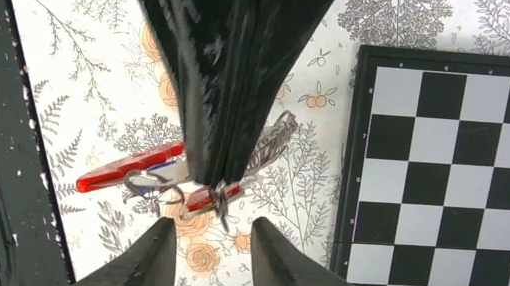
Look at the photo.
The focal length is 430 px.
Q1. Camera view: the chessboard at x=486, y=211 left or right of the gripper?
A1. right

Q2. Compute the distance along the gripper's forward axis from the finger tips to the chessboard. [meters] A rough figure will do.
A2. 0.12 m

